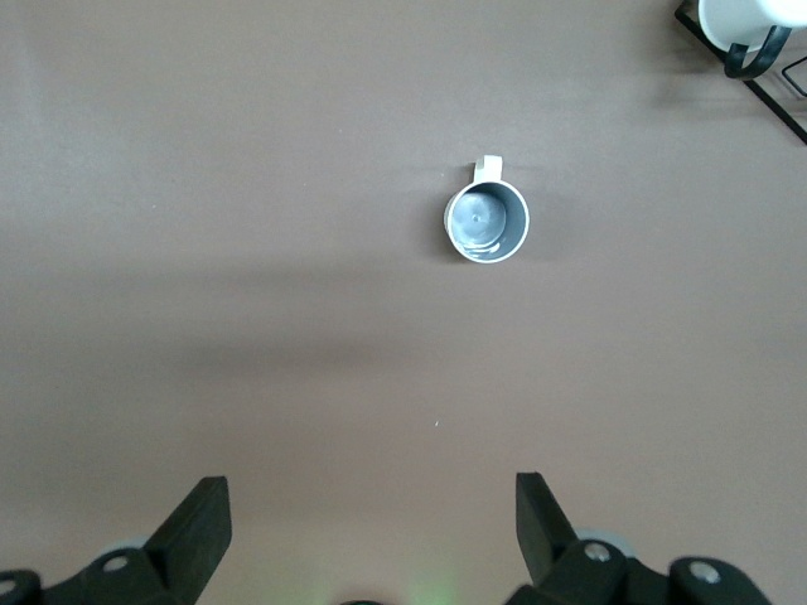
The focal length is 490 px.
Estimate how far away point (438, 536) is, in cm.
66.9
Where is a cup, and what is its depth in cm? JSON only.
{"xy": [486, 219], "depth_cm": 57.4}
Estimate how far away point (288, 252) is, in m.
0.592
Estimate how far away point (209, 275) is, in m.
0.599
